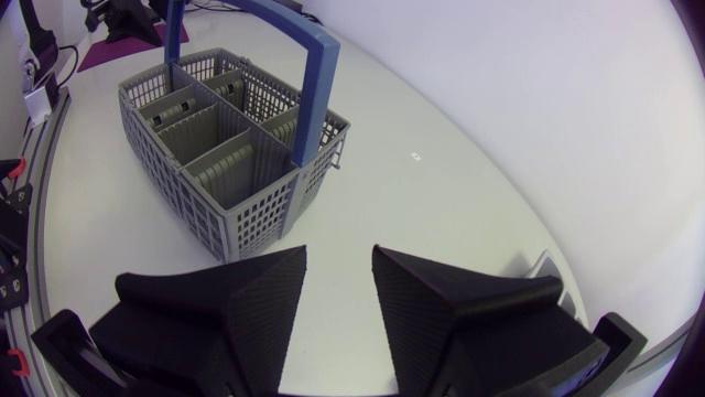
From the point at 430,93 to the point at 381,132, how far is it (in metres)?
0.323

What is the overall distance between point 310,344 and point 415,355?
0.605ft

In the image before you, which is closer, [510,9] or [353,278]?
[353,278]

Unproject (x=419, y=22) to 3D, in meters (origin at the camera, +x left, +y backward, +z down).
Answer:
(-0.228, -0.606, -0.486)

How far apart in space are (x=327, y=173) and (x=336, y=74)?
349mm

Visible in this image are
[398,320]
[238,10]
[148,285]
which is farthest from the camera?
[238,10]

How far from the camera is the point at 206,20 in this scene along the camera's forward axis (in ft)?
2.119

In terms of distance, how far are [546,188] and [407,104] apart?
0.430 metres

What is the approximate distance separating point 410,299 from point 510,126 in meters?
0.640

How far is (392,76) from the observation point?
27.66 inches

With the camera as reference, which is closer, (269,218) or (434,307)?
(434,307)

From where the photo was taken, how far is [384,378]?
0.196m

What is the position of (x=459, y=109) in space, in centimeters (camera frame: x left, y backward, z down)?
(-32.5, -61.8, -21.1)

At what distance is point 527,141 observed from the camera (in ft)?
1.628

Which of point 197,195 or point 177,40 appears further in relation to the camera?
point 177,40

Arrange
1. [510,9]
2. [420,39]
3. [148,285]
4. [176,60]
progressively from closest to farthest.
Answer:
[148,285]
[176,60]
[510,9]
[420,39]

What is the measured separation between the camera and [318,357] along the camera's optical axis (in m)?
0.196

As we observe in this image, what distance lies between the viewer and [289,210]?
8.47 inches

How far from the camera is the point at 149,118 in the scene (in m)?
0.190

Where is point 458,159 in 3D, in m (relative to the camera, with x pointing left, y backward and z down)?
(-0.258, -0.511, -0.059)

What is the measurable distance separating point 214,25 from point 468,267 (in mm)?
939

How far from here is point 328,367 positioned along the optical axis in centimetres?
19.2

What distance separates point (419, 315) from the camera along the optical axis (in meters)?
0.057
